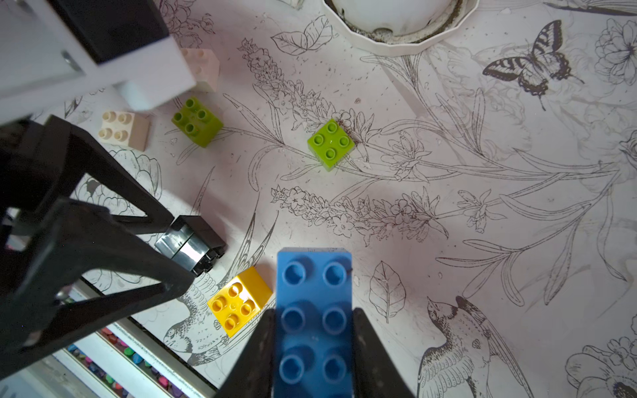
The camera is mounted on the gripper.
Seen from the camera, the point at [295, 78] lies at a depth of 9 in.
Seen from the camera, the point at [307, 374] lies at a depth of 3 in.
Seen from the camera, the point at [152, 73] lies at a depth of 4 in.
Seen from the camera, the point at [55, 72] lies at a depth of 3 in.
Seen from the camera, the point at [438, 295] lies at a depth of 8 in.
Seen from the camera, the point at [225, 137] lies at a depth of 9 in.
